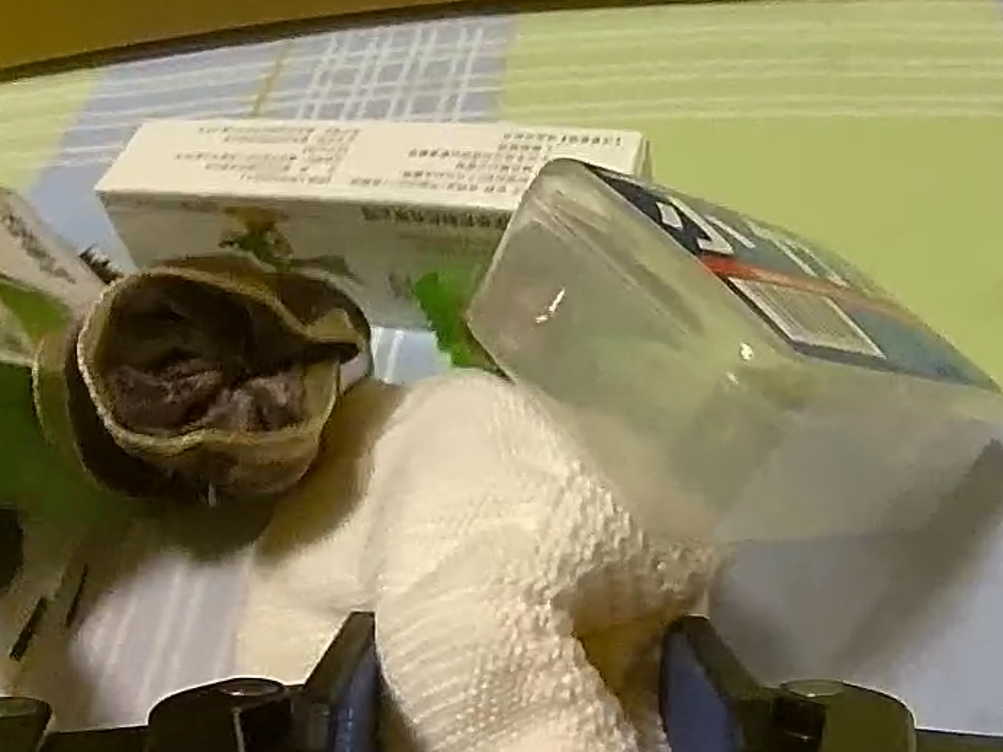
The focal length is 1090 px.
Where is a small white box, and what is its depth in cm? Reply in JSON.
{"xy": [372, 206], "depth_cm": 21.6}
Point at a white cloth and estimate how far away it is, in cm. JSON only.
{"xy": [453, 514], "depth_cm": 13.2}
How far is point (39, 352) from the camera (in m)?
0.186
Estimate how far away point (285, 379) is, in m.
0.186
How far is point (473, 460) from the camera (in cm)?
13.7
